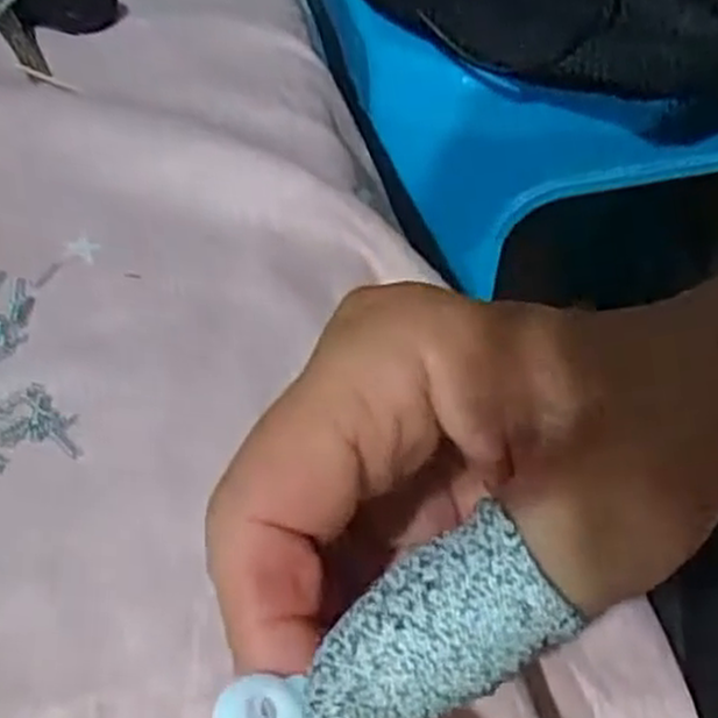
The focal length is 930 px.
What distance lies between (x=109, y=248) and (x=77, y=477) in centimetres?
9.1

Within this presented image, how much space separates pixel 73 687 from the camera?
219mm

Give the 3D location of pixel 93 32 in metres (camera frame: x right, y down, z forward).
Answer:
(-0.112, -0.138, 0.402)

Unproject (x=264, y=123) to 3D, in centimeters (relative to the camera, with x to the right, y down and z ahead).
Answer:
(-3.6, -8.9, 35.9)

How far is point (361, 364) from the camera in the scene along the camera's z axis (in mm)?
163

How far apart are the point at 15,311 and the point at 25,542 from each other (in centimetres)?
8.6

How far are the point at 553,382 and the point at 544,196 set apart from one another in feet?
1.021

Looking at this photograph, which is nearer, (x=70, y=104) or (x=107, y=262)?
(x=107, y=262)

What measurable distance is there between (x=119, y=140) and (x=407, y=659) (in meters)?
0.261

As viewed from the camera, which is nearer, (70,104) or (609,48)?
(70,104)

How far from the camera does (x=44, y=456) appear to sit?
0.863ft

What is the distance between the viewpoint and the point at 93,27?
1.327 feet

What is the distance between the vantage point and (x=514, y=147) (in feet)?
1.422

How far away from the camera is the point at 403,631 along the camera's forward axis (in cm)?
14.2

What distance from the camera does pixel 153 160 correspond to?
1.125 feet

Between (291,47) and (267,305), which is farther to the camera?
(291,47)

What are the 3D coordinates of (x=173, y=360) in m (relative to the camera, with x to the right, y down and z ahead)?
(-0.057, 0.000, 0.287)

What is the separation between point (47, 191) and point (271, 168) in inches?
3.16

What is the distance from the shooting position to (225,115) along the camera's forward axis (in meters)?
0.357

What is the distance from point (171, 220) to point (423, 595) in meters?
0.213

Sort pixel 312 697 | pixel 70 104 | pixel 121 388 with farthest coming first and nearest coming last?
pixel 70 104
pixel 121 388
pixel 312 697

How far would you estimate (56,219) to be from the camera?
1.070 feet

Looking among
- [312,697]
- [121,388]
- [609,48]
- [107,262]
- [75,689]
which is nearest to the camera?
[312,697]
